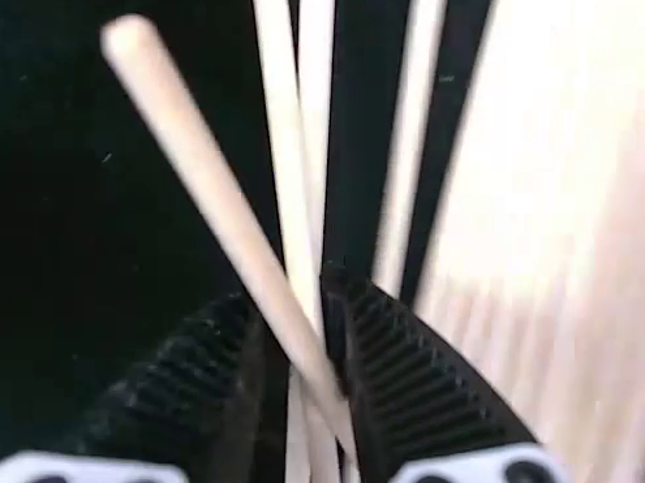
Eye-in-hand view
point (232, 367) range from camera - 103 mm
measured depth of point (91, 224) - 155 mm
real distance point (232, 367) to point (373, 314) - 31 mm
